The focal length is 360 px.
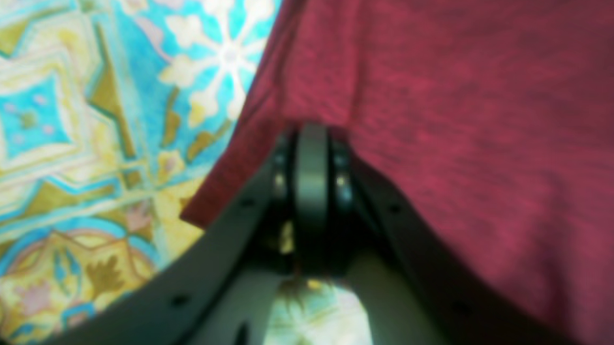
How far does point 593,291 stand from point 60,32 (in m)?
0.234

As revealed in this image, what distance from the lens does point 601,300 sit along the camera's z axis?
132 mm

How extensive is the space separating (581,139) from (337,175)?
107mm

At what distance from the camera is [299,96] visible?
5.15 inches

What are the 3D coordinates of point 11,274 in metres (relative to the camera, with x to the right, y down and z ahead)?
(-0.124, 0.043, 0.152)

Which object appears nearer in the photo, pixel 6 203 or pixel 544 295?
pixel 544 295

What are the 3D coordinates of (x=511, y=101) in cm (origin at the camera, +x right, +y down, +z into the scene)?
(7.8, -2.7, 13.4)

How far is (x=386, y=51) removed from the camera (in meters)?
0.138

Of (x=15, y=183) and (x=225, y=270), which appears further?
(x=15, y=183)

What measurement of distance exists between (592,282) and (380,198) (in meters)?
0.107

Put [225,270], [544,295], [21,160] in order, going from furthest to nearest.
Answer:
[21,160]
[544,295]
[225,270]

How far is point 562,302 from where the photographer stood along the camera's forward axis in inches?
5.00

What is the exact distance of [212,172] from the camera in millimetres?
146

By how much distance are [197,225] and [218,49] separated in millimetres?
72

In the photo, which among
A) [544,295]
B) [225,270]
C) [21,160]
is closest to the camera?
[225,270]

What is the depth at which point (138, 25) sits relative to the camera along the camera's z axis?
14.7 centimetres

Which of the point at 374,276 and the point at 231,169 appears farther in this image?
the point at 231,169

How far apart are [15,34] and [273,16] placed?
10.8 centimetres

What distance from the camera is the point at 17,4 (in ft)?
0.491

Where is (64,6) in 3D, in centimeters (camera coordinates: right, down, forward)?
(-9.9, -6.8, 14.9)

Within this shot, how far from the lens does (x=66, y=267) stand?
151 mm

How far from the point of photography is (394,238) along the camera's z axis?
72mm

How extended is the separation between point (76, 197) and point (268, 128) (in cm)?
8.6
